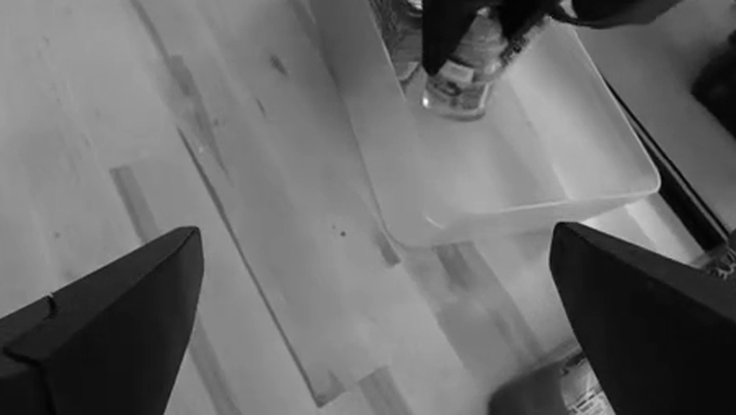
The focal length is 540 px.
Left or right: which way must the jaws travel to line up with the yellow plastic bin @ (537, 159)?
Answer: right
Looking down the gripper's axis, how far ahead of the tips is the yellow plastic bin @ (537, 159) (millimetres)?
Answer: 297
